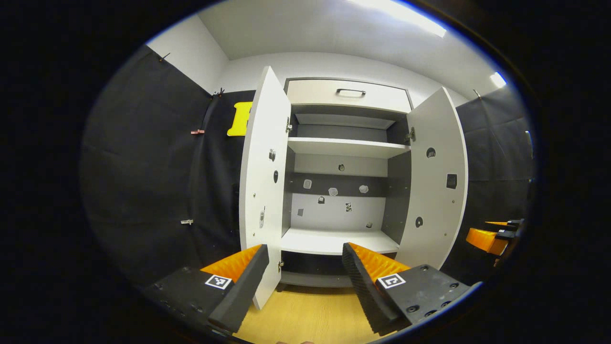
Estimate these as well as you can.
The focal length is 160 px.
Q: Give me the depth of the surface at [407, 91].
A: 471 millimetres
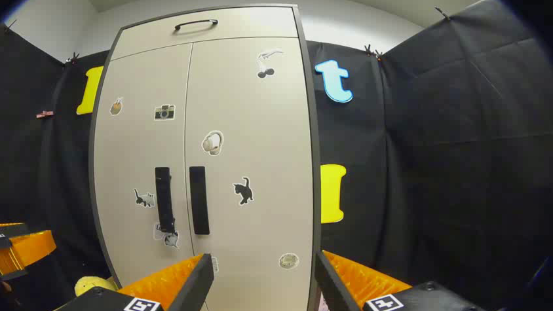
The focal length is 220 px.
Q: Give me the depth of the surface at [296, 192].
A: 406 millimetres
